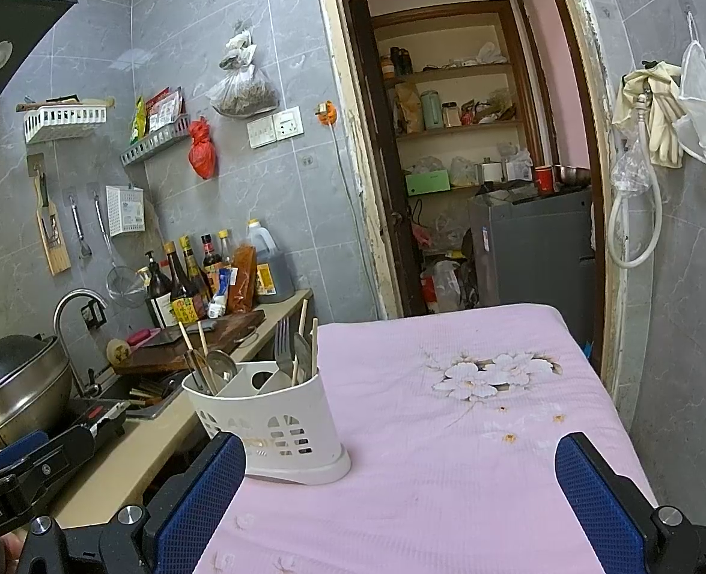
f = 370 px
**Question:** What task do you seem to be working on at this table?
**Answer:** Handling or sorting cutlery

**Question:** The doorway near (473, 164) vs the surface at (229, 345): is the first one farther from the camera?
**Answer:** yep

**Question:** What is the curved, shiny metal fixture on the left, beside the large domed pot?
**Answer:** A sink faucet

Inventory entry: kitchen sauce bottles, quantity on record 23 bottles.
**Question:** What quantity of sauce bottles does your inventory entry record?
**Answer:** 23 bottles

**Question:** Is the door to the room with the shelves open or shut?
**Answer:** The door is open.

